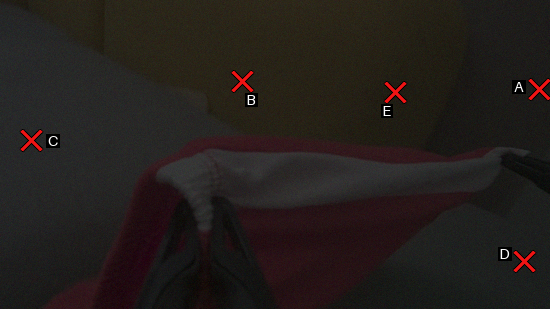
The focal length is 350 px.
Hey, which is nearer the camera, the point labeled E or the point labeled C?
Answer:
The point labeled C
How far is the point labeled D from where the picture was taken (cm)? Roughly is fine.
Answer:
46 centimetres
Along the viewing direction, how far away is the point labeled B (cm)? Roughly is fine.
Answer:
80 centimetres
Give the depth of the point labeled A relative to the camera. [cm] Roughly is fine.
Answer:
74 centimetres
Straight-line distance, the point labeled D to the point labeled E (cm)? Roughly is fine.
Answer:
30 centimetres
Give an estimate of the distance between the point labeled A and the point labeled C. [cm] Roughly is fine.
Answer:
88 centimetres
